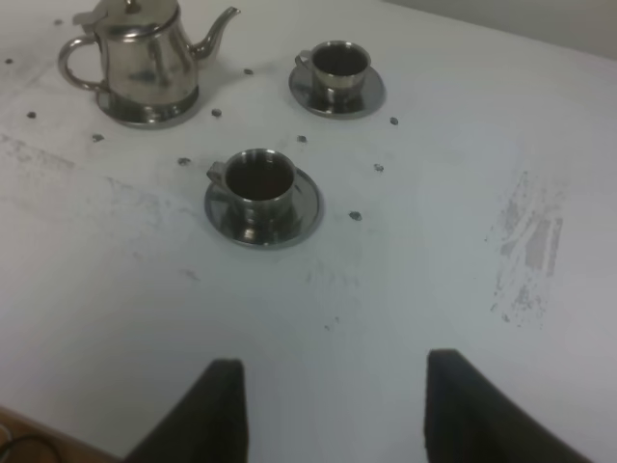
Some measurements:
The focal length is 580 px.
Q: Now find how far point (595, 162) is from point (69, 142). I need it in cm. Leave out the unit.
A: 47.7
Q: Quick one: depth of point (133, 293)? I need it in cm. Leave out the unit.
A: 42.3
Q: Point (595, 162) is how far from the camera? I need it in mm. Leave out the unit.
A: 539
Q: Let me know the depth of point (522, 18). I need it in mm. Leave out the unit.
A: 675
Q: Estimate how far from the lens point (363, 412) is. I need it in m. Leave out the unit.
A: 0.373
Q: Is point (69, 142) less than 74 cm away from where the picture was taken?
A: yes
